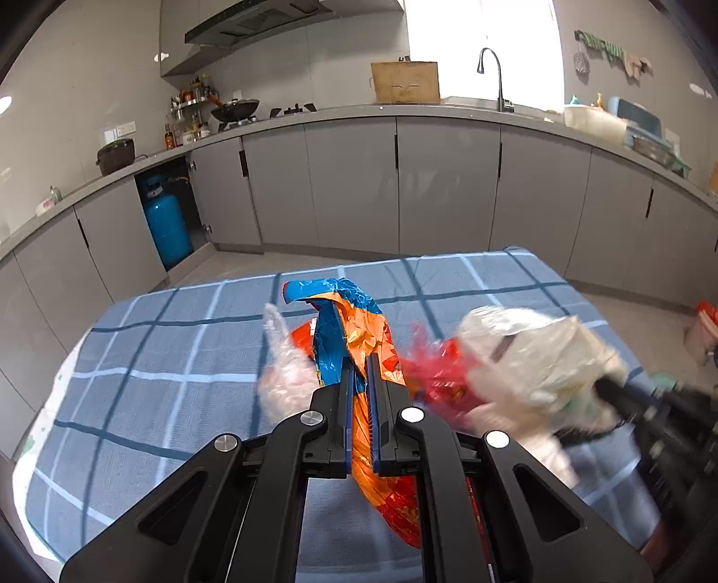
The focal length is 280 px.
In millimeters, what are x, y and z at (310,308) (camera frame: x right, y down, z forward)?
(-62, 19, 376)

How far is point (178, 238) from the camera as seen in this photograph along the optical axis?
4.906 feet

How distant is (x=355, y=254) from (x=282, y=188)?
0.514 meters

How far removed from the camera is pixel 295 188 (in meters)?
1.292

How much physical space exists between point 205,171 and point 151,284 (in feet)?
2.421

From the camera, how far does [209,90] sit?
1.495 metres

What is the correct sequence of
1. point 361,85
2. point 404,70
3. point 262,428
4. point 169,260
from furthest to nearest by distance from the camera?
1. point 169,260
2. point 361,85
3. point 404,70
4. point 262,428

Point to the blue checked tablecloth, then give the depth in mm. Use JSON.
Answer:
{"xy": [156, 341], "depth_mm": 333}

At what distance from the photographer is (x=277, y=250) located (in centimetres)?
157.6

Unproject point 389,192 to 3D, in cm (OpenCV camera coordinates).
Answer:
(14.8, -45.0, 116.3)

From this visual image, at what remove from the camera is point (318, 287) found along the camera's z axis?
122mm

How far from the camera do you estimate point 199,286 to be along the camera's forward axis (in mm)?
447

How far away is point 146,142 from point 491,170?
2206mm

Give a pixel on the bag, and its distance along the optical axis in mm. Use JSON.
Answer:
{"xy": [539, 359], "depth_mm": 116}

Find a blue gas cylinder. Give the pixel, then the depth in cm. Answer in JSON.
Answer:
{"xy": [165, 220], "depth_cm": 137.0}

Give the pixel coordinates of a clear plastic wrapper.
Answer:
[282, 372]

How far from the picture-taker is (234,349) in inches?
12.67

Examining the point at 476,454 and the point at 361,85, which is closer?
the point at 476,454

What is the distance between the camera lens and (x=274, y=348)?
24.1 centimetres

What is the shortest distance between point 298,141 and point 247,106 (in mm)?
610

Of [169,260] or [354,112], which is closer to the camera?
[354,112]
